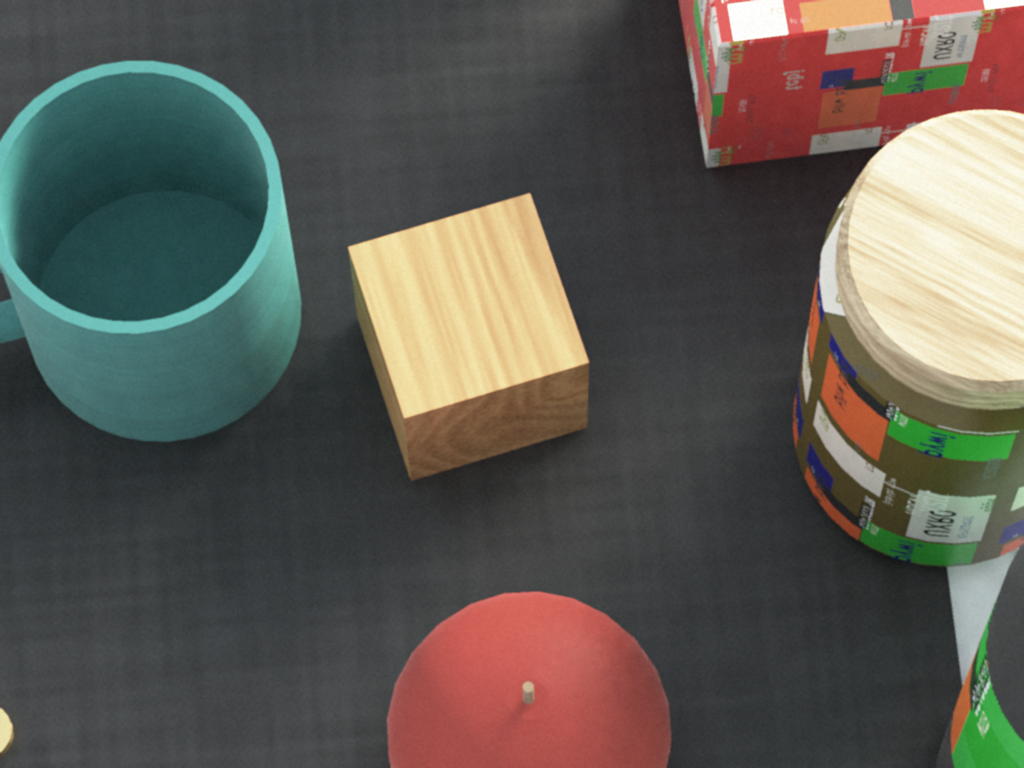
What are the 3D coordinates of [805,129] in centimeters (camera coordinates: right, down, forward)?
(7.5, -6.5, 95.5)

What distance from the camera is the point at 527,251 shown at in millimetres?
912

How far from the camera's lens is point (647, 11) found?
38.82 inches

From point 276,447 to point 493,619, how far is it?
100 mm

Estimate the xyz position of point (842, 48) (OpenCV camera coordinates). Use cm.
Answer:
(8.0, -8.2, 91.2)

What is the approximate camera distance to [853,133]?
961 millimetres

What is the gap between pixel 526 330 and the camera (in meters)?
0.905

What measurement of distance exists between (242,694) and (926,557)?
0.172 m

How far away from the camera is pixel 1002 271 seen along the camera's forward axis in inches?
32.48

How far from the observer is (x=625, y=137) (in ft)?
3.194

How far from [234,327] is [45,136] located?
67 millimetres

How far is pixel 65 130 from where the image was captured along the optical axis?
91.3cm

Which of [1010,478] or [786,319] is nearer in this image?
[1010,478]

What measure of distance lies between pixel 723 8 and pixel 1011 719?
0.202 m

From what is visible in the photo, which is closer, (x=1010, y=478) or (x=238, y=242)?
(x=1010, y=478)

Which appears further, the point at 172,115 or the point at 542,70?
the point at 542,70

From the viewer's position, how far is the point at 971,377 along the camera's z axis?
0.816m
